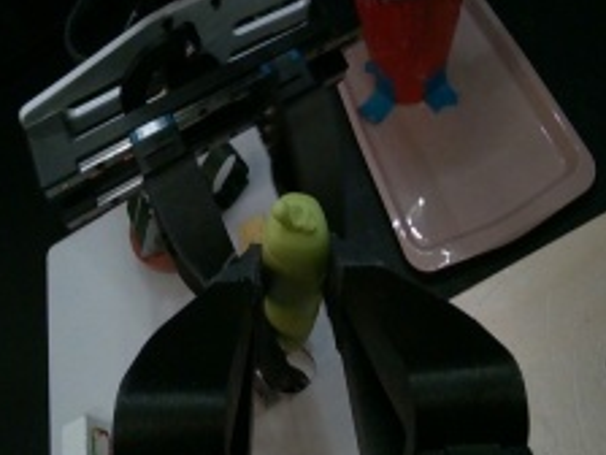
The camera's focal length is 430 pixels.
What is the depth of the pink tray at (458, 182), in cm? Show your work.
True size ≈ 14.7 cm
Edges: (372, 174), (542, 85)
Size in pixels = √((542 − 372)² + (174 − 85)²) = 192 px
Distance from the camera = focal length × true size ÷ size in pixels = 430 × 14.7 ÷ 192 = 32.9 cm
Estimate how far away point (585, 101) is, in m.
0.339
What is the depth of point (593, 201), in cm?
30.7
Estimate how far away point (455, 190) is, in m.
0.339
